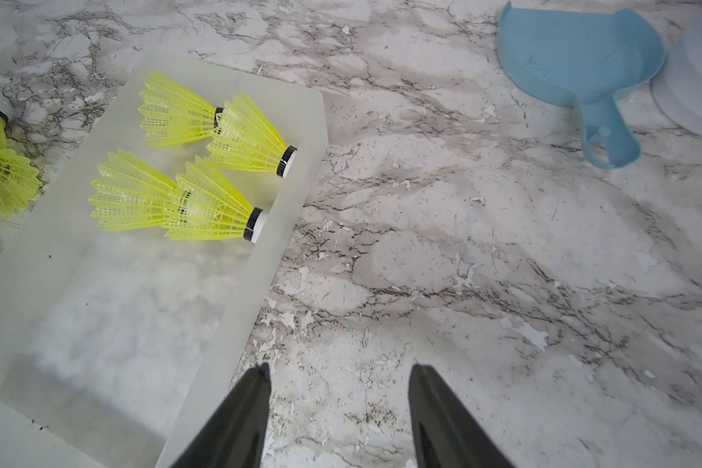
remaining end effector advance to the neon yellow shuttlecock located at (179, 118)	19.4 centimeters.
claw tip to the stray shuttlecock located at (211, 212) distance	15.6 centimeters.
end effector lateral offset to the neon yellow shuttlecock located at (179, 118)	Left 13.1 centimeters.
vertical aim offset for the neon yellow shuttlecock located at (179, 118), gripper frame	Up 4.9 centimeters.
